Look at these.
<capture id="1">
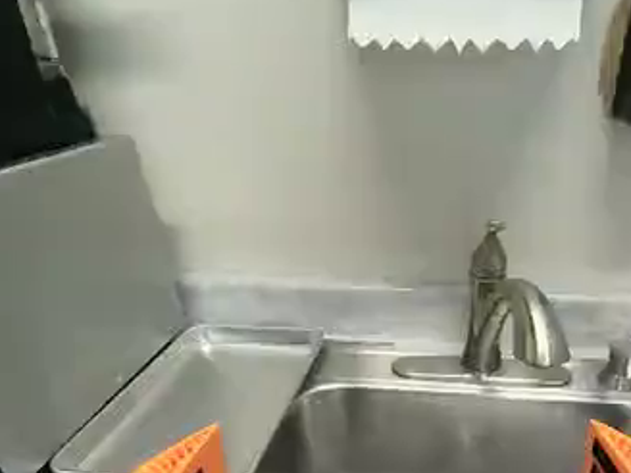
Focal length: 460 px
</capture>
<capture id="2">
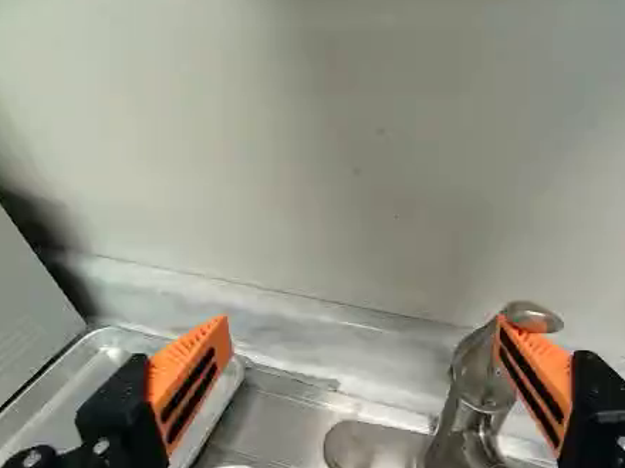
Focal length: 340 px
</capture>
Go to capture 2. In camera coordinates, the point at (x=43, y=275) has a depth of 43 cm.
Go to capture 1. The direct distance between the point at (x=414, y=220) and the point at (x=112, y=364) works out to 46 cm.
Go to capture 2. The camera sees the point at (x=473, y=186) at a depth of 26 cm.
